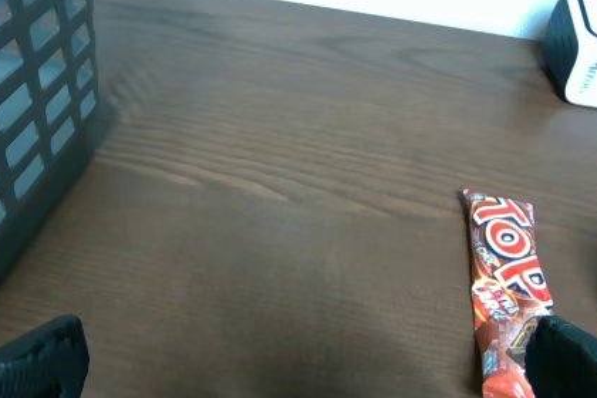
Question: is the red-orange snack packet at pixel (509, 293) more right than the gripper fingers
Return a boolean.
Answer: true

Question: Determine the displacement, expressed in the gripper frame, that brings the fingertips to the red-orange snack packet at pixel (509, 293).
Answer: 121 mm to the right, 107 mm down, 142 mm forward

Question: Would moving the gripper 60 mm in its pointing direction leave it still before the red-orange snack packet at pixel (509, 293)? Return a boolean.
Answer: true

